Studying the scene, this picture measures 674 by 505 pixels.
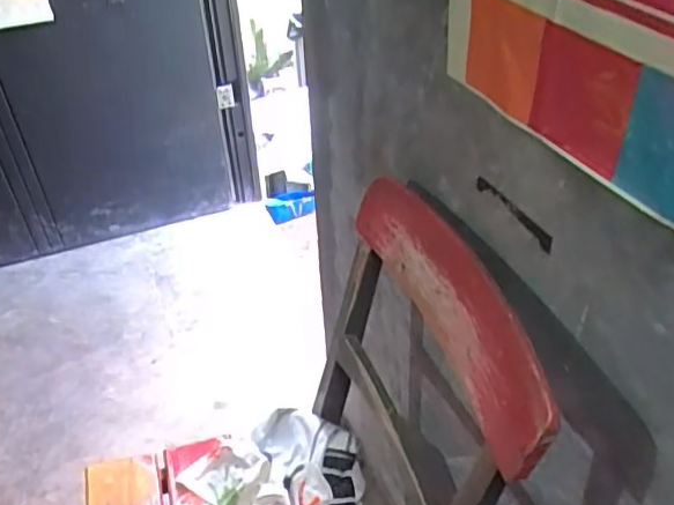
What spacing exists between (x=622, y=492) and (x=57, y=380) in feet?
4.646

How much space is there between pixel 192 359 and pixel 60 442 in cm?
37.9

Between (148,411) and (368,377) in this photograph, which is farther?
(148,411)

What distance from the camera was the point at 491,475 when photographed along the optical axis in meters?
0.651

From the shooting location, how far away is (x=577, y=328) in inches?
25.06

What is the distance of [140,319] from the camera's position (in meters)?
1.809

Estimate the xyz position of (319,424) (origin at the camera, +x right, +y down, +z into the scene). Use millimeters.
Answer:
(-28, 274, 1053)

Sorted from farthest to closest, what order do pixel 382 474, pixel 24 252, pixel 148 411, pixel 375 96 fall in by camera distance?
pixel 24 252
pixel 148 411
pixel 382 474
pixel 375 96

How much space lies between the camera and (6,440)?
1.587 metres

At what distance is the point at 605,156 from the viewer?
55.0cm

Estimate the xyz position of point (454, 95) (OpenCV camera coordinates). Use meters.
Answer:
(0.128, -0.171, 0.728)

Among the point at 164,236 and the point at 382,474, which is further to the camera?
the point at 164,236

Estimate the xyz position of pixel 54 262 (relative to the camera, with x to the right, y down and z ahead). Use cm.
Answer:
(-85.2, 3.1, 195.9)

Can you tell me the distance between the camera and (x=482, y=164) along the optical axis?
0.705 metres

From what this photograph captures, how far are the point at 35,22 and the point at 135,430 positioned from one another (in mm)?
1058

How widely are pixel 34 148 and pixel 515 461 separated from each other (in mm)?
1759

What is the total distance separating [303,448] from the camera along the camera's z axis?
1.024 meters

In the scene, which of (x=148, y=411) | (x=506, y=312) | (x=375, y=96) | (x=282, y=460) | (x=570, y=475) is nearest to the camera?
(x=506, y=312)

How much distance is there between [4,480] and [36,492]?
0.321 feet

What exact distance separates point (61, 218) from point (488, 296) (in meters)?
1.644

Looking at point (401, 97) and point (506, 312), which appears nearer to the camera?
point (506, 312)

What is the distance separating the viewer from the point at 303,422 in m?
1.060

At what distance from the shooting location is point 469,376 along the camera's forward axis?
0.705 metres
